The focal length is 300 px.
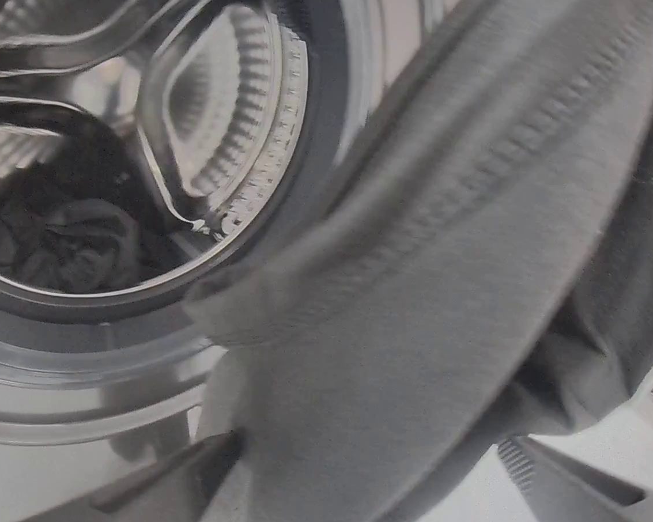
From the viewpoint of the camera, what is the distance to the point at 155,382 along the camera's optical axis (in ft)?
0.710

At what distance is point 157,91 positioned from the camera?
0.332 metres

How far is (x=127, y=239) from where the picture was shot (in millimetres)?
251

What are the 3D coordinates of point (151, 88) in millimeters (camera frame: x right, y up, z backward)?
(-221, 217, -323)

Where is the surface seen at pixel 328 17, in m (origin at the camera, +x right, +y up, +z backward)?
(-0.003, 0.154, -0.161)

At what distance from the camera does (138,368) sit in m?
0.200

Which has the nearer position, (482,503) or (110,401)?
(110,401)

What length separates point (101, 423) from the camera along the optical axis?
192 millimetres

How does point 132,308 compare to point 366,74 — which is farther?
point 132,308

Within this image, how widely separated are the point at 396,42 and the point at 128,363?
0.302m

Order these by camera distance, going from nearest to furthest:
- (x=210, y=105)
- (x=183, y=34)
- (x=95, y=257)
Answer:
1. (x=95, y=257)
2. (x=183, y=34)
3. (x=210, y=105)

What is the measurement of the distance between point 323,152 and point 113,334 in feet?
0.682

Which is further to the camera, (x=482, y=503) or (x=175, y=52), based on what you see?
(x=482, y=503)

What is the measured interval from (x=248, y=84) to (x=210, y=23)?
11.0 centimetres

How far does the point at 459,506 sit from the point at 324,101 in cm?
68.9

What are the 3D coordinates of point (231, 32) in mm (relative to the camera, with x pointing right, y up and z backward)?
(-140, 323, -361)

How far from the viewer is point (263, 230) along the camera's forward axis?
10.66 inches

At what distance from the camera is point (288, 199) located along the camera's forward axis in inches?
10.04

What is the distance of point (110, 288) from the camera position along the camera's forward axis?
0.226 metres

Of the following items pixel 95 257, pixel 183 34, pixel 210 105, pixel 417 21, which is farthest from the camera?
pixel 210 105

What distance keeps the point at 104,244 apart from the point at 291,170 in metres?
0.176

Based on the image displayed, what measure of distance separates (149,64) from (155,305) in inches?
11.54

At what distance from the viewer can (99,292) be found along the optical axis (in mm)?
217
